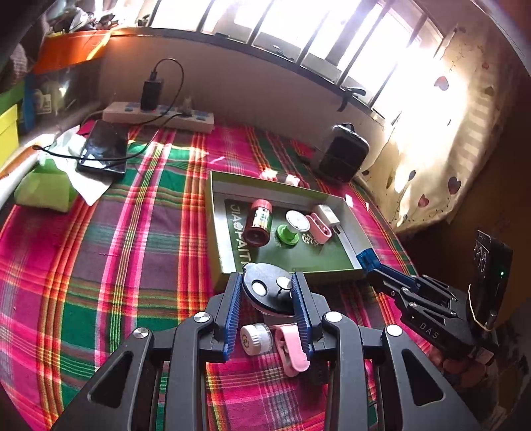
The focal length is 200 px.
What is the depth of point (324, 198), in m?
0.340
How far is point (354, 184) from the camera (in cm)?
55.1
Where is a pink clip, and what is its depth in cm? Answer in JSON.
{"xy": [319, 231], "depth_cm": 28.9}
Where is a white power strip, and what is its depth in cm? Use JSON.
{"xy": [128, 112], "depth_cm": 30.0}
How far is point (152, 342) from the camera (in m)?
0.061
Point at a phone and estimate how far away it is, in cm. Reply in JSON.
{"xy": [108, 138], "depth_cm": 23.3}
